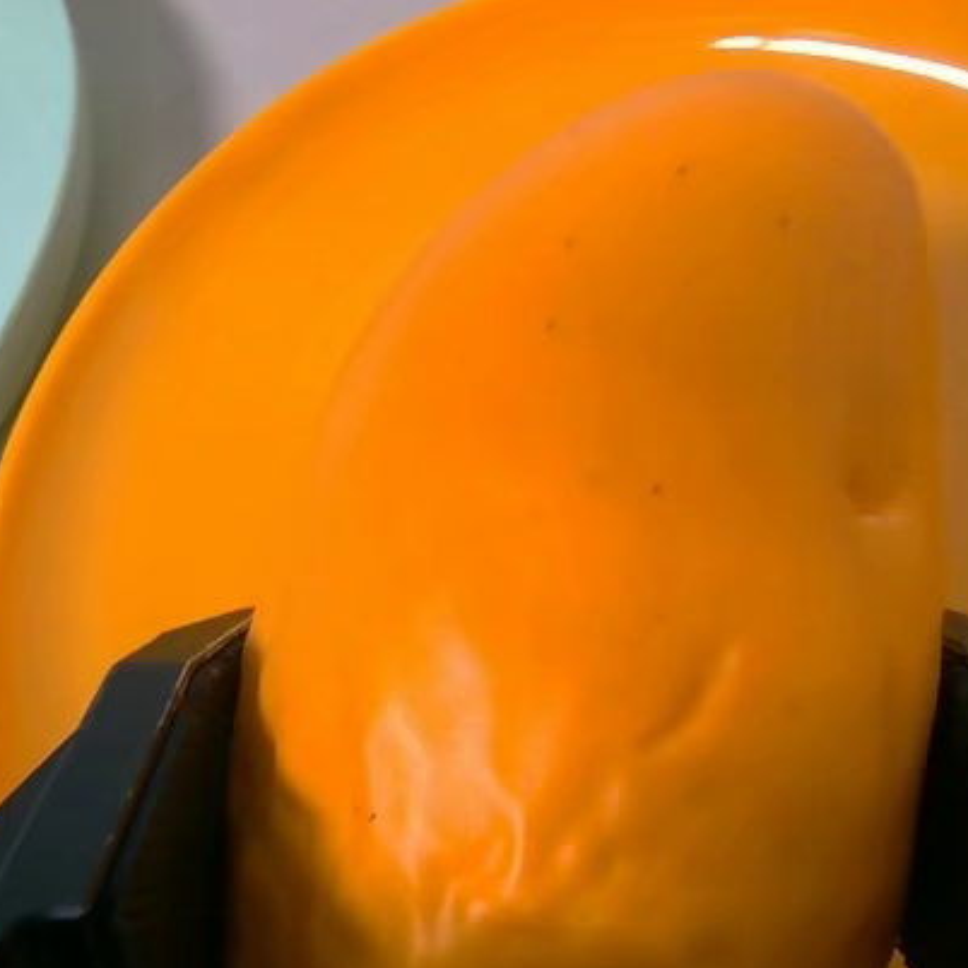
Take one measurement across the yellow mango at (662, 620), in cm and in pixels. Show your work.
Real size ≈ 5.3 cm
Edge pixels: (265, 599), (938, 635)
Apparent size = √((938 - 265)² + (635 - 599)²) = 674 px
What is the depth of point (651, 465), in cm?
6.4
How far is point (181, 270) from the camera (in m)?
0.16
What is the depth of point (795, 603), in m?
0.06
